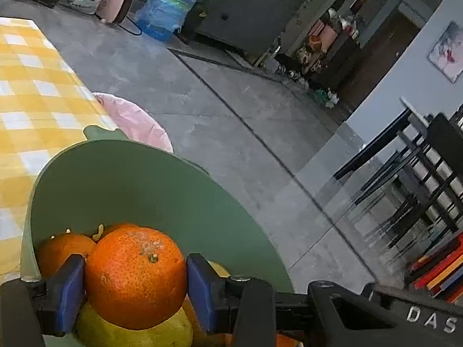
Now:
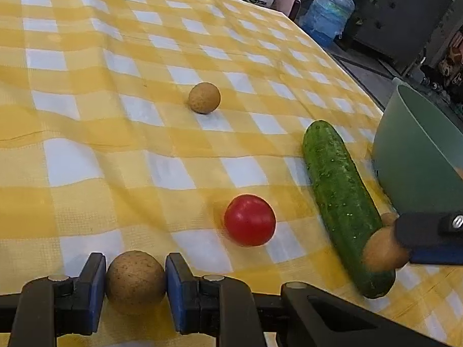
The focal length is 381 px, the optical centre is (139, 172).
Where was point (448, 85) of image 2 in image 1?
[307, 72]
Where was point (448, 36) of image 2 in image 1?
[307, 25]
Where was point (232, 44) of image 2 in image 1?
out of view
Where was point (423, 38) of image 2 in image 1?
[277, 28]
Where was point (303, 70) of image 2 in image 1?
out of view
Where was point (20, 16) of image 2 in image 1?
out of view
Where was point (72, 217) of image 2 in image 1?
out of view
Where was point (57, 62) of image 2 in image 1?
out of view
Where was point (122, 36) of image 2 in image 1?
out of view
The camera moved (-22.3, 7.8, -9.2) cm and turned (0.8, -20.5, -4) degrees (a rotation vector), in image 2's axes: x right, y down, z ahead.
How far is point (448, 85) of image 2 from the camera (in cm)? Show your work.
In image 1: (307, 72)
Lens distortion: too large to triangulate
Estimated depth: about 338.5 cm
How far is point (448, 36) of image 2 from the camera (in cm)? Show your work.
In image 1: (307, 25)
Lens distortion: too large to triangulate
Estimated depth: about 299.9 cm
